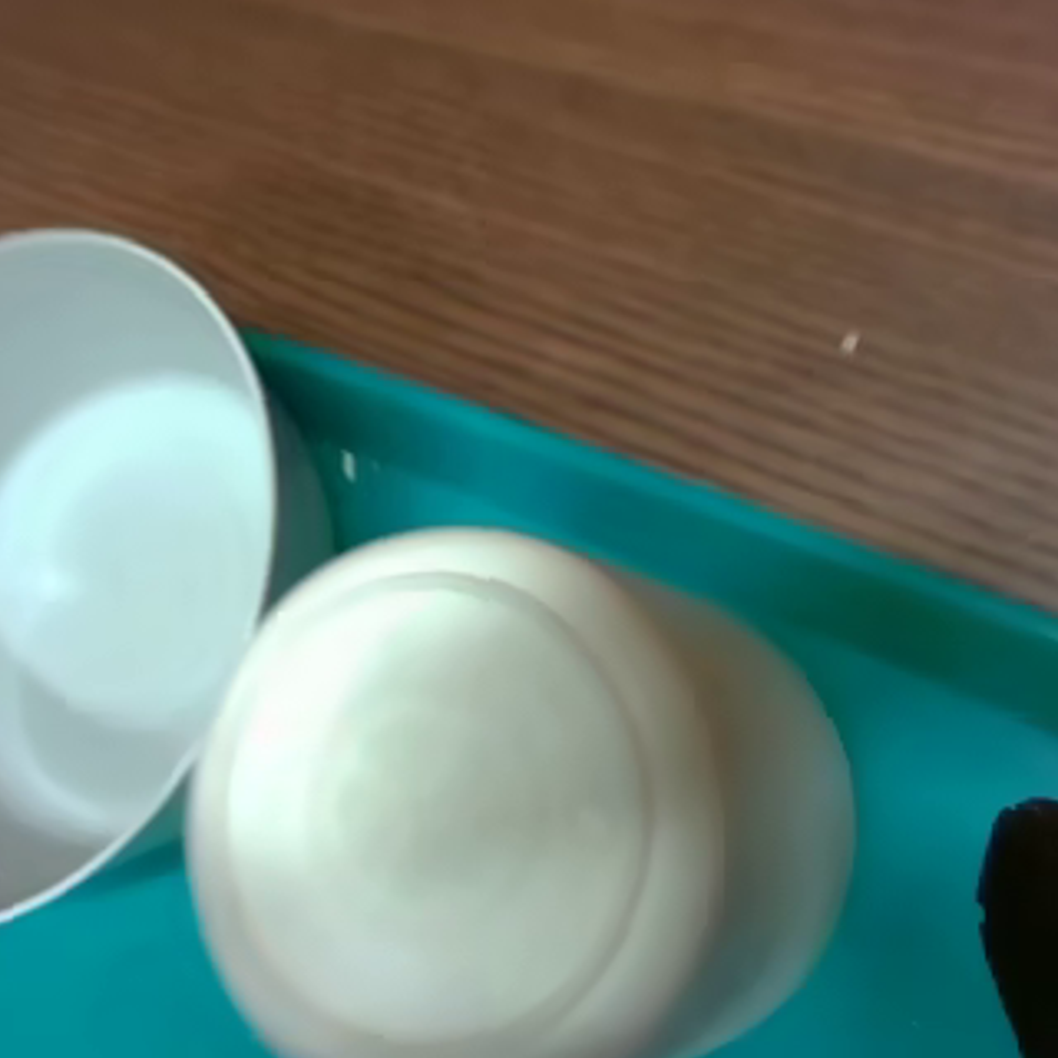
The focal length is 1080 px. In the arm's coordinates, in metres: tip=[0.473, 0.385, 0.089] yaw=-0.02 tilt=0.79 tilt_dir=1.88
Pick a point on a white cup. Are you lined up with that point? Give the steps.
White cup: at (524, 811)
Spot straight below the gripper: (492, 853)
Gap right in the picture ≈ 0.003 m
Gap up in the picture ≈ 0.003 m
Picture right, in the arm's axes = (cos(yaw), sin(yaw)) = (cos(-0.02), sin(-0.02)) = (1.000, -0.020)
Picture up, in the arm's axes = (-sin(yaw), cos(yaw)) = (0.020, 1.000)
Move = gap right * picture right + gap up * picture up = 0.003 * (1.000, -0.020) + 0.003 * (0.020, 1.000) = (0.003, 0.003) m
Target = tip + move = (0.473, 0.385) + (0.003, 0.003) = (0.476, 0.388) m
Length of the move = sqrt(0.003^2 + 0.003^2) = 0.004 m
Lined up (within 0.02 m)? 0.004 < 0.02, so yes
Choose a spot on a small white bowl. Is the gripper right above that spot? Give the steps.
Small white bowl: at (8, 553)
Spot straight below the gripper: (492, 853)
Gap right in the picture ≈ -0.136 m
Gap up in the picture ≈ 0.054 m
Picture right, in the arm's axes = (cos(yaw), sin(yaw)) = (cos(-0.02), sin(-0.02)) = (1.000, -0.020)
Picture up, in the arm's axes = (-sin(yaw), cos(yaw)) = (0.020, 1.000)
Move = gap right * picture right + gap up * picture up = -0.136 * (1.000, -0.020) + 0.054 * (0.020, 1.000) = (-0.135, 0.057) m
Target = tip + move = (0.473, 0.385) + (-0.135, 0.057) = (0.338, 0.442) m
Length of the move = sqrt((-0.135)^2 + 0.057^2) = 0.147 m
Lined up (within 0.02 m)? 0.147 >= 0.02, so no
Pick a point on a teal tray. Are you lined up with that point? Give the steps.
Teal tray: at (1000, 709)
Spot straight below the gripper: (492, 853)
Gap right in the picture ≈ 0.055 m
Gap up in the picture ≈ 0.018 m
Picture right, in the arm's axes = (cos(yaw), sin(yaw)) = (cos(-0.02), sin(-0.02)) = (1.000, -0.020)
Picture up, in the arm's axes = (-sin(yaw), cos(yaw)) = (0.020, 1.000)
Move = gap right * picture right + gap up * picture up = 0.055 * (1.000, -0.020) + 0.018 * (0.020, 1.000) = (0.055, 0.017) m
Target = tip + move = (0.473, 0.385) + (0.055, 0.017) = (0.528, 0.402) m
Length of the move = sqrt(0.055^2 + 0.017^2) = 0.058 m
Lined up (within 0.02 m)? 0.058 >= 0.02, so no
